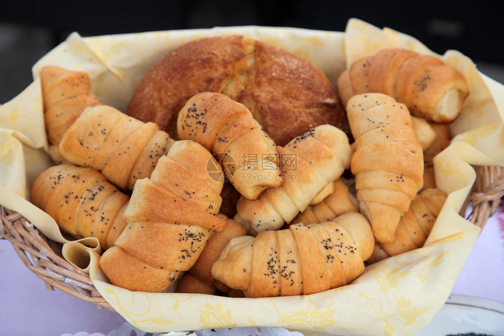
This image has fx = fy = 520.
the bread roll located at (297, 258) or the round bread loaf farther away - the round bread loaf
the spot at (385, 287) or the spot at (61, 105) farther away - the spot at (61, 105)
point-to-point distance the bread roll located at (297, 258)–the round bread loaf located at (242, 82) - 183mm
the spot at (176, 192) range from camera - 382mm
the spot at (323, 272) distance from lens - 386mm
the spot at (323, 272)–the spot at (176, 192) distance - 124mm
